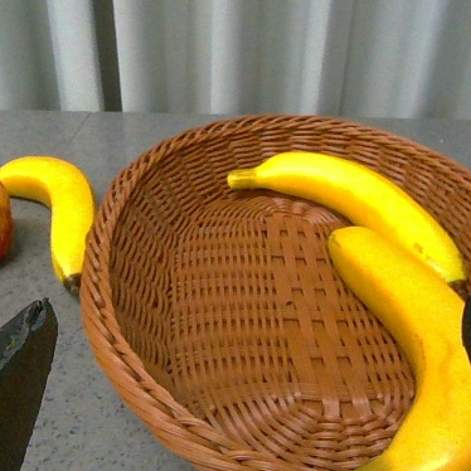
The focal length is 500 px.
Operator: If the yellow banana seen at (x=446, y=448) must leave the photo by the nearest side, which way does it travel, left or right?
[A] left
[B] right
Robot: [B]
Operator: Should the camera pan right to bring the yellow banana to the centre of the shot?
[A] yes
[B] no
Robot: [A]
